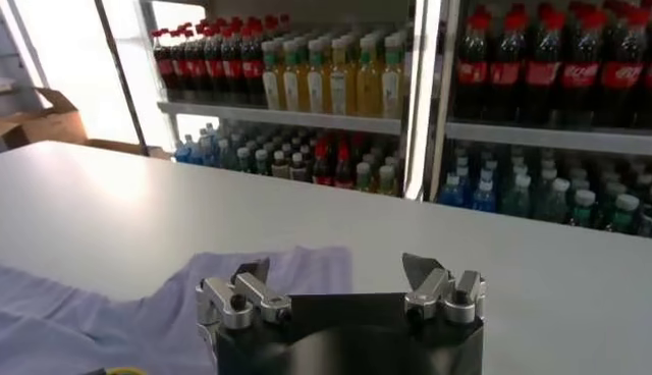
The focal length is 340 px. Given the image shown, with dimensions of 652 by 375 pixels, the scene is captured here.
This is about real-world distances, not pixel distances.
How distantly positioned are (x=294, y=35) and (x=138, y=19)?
140.1 centimetres

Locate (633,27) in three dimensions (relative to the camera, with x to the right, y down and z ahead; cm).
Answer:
(58.3, -31.6, 64.7)

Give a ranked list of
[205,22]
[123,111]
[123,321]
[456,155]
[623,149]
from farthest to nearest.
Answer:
[123,111], [205,22], [456,155], [623,149], [123,321]

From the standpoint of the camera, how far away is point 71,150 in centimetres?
60.6

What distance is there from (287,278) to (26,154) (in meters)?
0.605

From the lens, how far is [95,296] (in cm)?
28.4

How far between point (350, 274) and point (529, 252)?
161 mm

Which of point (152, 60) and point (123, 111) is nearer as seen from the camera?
point (152, 60)

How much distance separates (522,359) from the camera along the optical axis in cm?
21.5

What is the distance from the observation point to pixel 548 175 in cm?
83.7

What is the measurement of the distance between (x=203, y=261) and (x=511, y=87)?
0.759m

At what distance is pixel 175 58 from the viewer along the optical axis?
43.40 inches

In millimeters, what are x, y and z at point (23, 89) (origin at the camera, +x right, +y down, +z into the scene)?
(-2323, -777, 2548)

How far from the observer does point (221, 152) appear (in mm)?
1200

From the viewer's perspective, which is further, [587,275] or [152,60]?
[152,60]

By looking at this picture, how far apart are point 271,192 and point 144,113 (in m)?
2.254

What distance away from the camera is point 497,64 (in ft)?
2.463

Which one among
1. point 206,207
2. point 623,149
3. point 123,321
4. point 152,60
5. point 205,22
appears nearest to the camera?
point 123,321

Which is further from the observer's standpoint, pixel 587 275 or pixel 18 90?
pixel 18 90

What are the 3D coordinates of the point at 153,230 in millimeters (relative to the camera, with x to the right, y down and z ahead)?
(-191, 42, 363)

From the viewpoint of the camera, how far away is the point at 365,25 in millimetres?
1112

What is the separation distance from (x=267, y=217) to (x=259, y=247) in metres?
0.052

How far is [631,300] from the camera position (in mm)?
249
